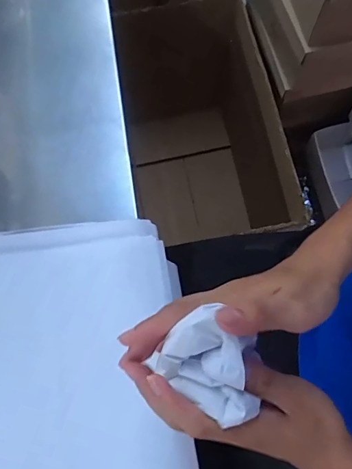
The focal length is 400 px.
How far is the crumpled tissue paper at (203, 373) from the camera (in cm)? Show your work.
Edges: (167, 335), (259, 413)
Actual size ~ 9.2 cm
Size in pixels = sqrt((259 - 167)**2 + (413 - 335)**2) = 121 px
Depth = focal length * actual size / size in pixels = 400 * 9.2 / 121 = 30.4 cm
